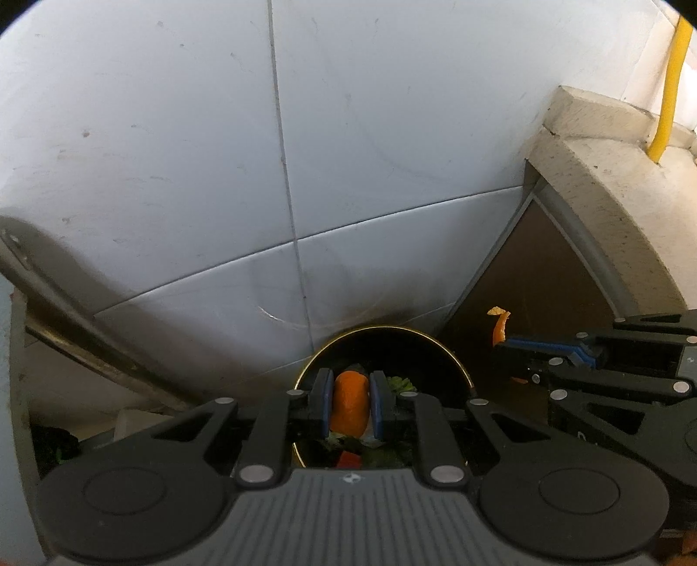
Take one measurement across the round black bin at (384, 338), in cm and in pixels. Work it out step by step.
Actual span ≈ 18.6 cm
Edges: (315, 354), (466, 371)
Apparent span = √((466 − 315)² + (371 − 354)²) = 152 px
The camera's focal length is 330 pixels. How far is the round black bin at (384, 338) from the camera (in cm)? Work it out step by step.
Depth = focal length × actual span / apparent span = 330 × 18.6 / 152 = 40.4 cm
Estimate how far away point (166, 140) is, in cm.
11.8
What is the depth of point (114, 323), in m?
0.202
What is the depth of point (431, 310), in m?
0.460
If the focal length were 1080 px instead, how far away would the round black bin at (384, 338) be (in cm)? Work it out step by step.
Depth = focal length × actual span / apparent span = 1080 × 18.6 / 152 = 132.2 cm
